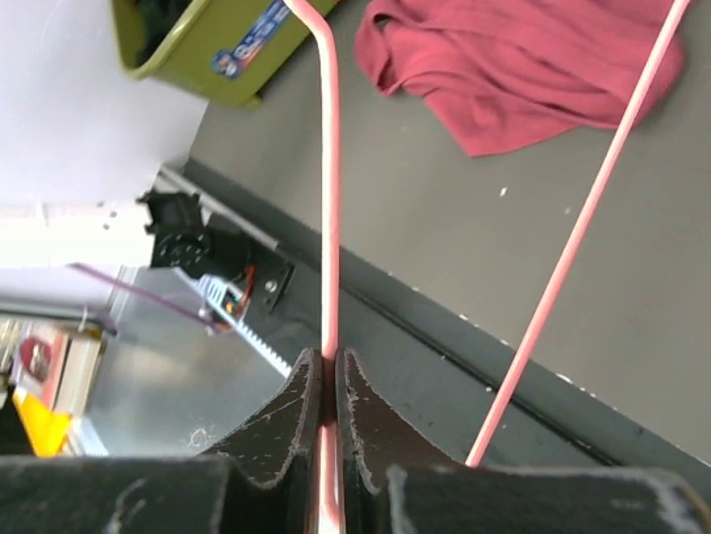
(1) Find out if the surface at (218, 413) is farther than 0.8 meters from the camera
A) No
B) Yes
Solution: A) No
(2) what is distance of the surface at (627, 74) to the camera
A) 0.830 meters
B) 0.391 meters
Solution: B) 0.391 meters
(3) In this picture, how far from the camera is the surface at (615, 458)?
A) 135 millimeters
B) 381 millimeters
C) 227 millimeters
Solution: B) 381 millimeters
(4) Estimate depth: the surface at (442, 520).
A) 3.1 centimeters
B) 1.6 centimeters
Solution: A) 3.1 centimeters
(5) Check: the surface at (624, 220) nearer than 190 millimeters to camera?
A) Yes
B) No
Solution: B) No
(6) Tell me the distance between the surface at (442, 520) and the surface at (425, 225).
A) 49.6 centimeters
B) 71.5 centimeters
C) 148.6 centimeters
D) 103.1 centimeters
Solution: A) 49.6 centimeters
